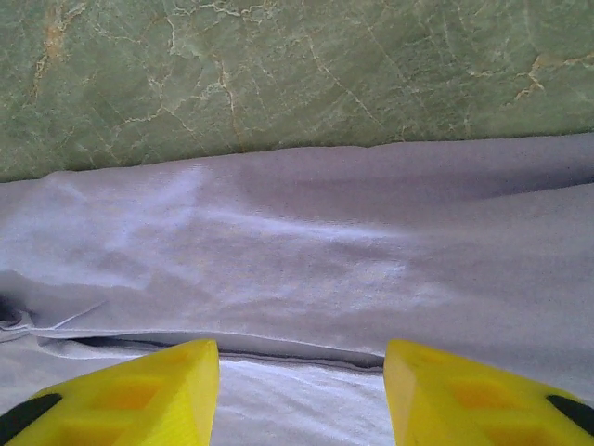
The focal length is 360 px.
Q1. For the log: distance between the spot at pixel <165, 147> and the spot at pixel <350, 199>?
1) 8.7 cm
2) 14.2 cm
A1. 1) 8.7 cm

Q2. how far away is the spot at pixel <265, 202> from the camera in this shot
1) 36.7 cm
2) 14.8 cm
3) 57.9 cm
4) 23.3 cm
A2. 2) 14.8 cm

Q3. How far into the scene is the spot at pixel <37, 70>, counting from the camera?
1) 16.9 cm
2) 10.0 cm
A3. 1) 16.9 cm

Q4. Estimate depth: the spot at pixel <194, 279>.
1) 19.2 cm
2) 33.9 cm
A4. 1) 19.2 cm

